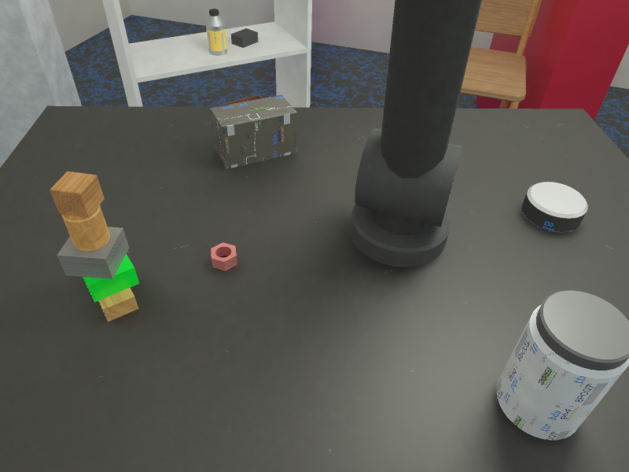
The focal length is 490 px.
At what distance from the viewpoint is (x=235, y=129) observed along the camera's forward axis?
776 mm

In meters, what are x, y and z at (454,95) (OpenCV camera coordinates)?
(0.146, -0.146, 0.515)

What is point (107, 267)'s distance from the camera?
21.64 inches

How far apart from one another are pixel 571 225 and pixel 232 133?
1.717ft

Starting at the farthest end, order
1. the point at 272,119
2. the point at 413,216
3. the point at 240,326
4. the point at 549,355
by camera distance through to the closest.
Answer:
1. the point at 272,119
2. the point at 413,216
3. the point at 240,326
4. the point at 549,355

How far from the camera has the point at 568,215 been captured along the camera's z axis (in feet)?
2.28

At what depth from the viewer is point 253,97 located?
1.88 meters

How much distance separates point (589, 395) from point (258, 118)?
58.4 centimetres

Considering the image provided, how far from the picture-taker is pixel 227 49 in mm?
1673

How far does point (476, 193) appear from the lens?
78.4 cm

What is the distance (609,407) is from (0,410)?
62.5 cm

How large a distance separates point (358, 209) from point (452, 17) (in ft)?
0.99

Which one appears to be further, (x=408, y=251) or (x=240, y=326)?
(x=408, y=251)

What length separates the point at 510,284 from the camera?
0.64m

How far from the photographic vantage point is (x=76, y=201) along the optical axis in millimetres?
508

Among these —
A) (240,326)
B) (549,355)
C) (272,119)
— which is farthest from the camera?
(272,119)

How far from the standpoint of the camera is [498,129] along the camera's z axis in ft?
3.07

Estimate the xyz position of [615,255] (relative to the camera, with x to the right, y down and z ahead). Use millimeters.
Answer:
(419, 27, 687)

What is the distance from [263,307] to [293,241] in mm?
124

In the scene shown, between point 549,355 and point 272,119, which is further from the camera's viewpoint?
point 272,119

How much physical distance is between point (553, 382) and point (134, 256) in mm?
515

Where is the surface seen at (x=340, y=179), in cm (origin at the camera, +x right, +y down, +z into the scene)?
(4.2, -9.1, 80.3)

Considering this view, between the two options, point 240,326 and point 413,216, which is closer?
point 240,326
